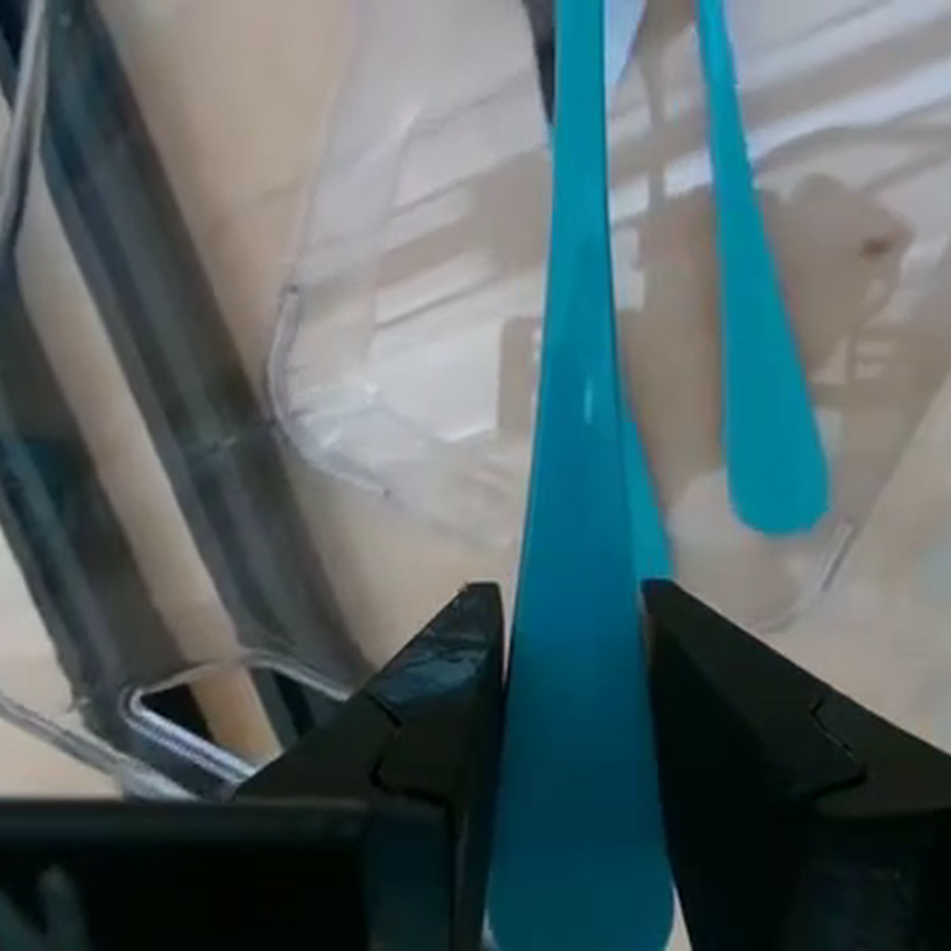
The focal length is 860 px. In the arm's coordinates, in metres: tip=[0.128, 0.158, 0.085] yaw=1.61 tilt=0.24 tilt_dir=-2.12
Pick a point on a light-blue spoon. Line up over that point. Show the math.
Light-blue spoon: pixel (582, 883)
Spot straight below the gripper: (553, 632)
Gap right in the picture ≈ 0.006 m
Gap up in the picture ≈ -0.017 m
Picture right, in the arm's axes = (cos(yaw), sin(yaw)) = (cos(1.61), sin(1.61)) = (-0.039, 0.999)
Picture up, in the arm's axes = (-sin(yaw), cos(yaw)) = (-0.999, -0.039)
Move = gap right * picture right + gap up * picture up = 0.006 * (-0.039, 0.999) + (-0.017) * (-0.999, -0.039) = (0.017, 0.007) m
New position = tip + move = (0.128, 0.158) + (0.017, 0.007) = (0.145, 0.165) m
Length of the move = sqrt(0.017^2 + 0.007^2) = 0.018 m
Lined up already (within 0.02 m)? 0.018 < 0.02, so yes
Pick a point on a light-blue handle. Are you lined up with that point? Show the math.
Light-blue handle: pixel (775, 453)
Spot straight below the gripper: (553, 632)
Gap right in the picture ≈ 0.038 m
Gap up in the picture ≈ 0.008 m
Picture right, in the arm's axes = (cos(yaw), sin(yaw)) = (cos(1.61), sin(1.61)) = (-0.039, 0.999)
Picture up, in the arm's axes = (-sin(yaw), cos(yaw)) = (-0.999, -0.039)
Move = gap right * picture right + gap up * picture up = 0.038 * (-0.039, 0.999) + 0.008 * (-0.999, -0.039) = (-0.009, 0.038) m
New position = tip + move = (0.128, 0.158) + (-0.009, 0.038) = (0.119, 0.196) m
Length of the move = sqrt((-0.009)^2 + 0.038^2) = 0.039 m
Lined up (within 0.02 m)? 0.039 >= 0.02, so no
